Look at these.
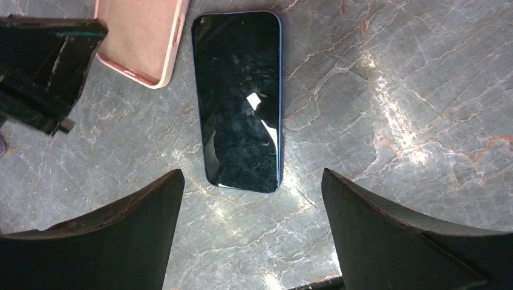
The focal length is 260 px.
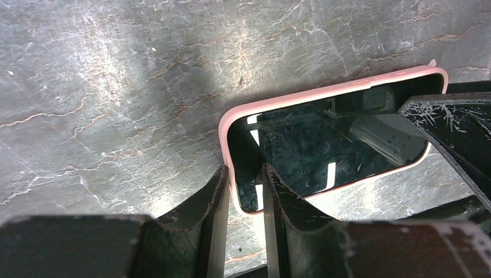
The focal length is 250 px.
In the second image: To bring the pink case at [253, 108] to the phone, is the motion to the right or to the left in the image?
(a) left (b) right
b

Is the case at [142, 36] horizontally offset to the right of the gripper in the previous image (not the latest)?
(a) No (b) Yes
a

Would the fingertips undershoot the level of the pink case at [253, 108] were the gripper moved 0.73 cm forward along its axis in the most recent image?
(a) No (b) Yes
b

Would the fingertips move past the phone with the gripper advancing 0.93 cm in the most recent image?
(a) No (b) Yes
a

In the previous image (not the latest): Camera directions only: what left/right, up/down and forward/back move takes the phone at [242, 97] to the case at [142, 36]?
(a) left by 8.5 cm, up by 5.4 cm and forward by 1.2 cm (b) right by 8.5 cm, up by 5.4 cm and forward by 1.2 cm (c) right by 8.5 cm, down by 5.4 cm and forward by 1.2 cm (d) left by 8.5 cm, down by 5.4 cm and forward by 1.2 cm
a

